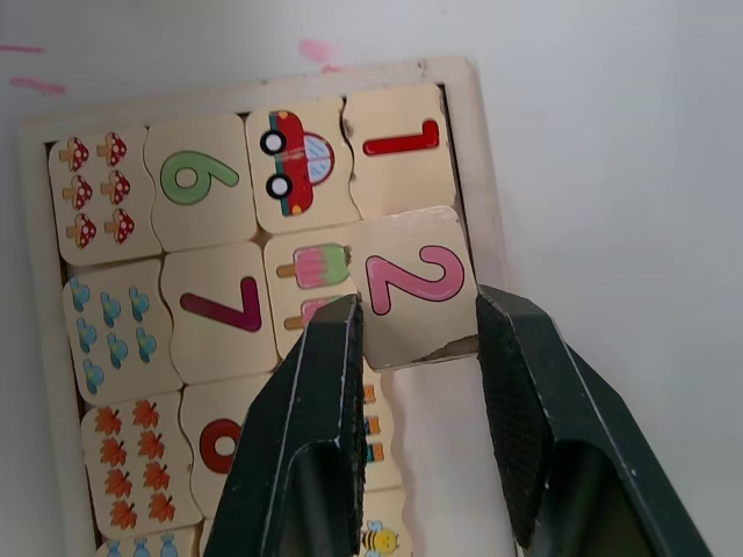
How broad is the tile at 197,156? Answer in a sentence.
A gripper closing on the tile at 197,156 needs an opening of about 1.0 inches.
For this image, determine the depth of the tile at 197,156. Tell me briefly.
The tile at 197,156 is at a depth of 5.0 inches.
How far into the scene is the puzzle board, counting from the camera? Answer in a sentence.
The camera sees the puzzle board at a depth of 4.9 inches.
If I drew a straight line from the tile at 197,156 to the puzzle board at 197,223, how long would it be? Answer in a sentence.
A straight line from the tile at 197,156 to the puzzle board at 197,223 would be 0.7 inches long.
